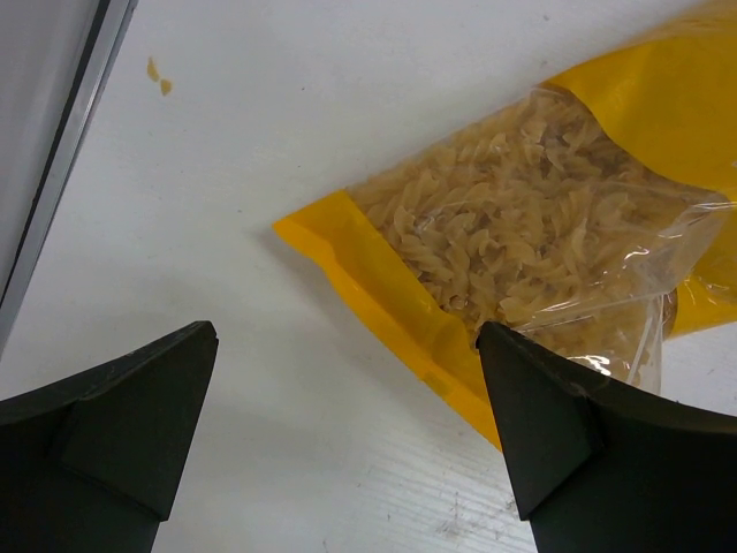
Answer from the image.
Q1. At what distance from the camera does the spot at pixel (670, 413) appear?
A. 74 mm
B. 14 mm
C. 43 mm
D. 25 mm
A1. A

Q2. Can you estimate how far the spot at pixel (498, 341) is from the spot at pixel (141, 378)?
A. 94 mm
B. 54 mm
A2. A

Q3. What's the depth to the spot at pixel (147, 531)?
A. 70 mm
B. 103 mm
C. 217 mm
D. 149 mm
A3. B

Q4. How far back is the spot at pixel (384, 479) relative to the spot at pixel (498, 341), as seen by the camera?
A. 10 mm
B. 45 mm
C. 97 mm
D. 21 mm
A4. C

Q5. the depth at the spot at pixel (226, 532)?
A. 874 mm
B. 557 mm
C. 226 mm
D. 355 mm
A5. C

Q6. How far into the scene is the spot at pixel (141, 378), counting from the camera?
A. 55 mm
B. 98 mm
C. 31 mm
A6. B

Q7. How far does the spot at pixel (81, 183) lie from the point of view of this shot?
A. 223 mm
B. 125 mm
C. 70 mm
D. 39 mm
A7. A

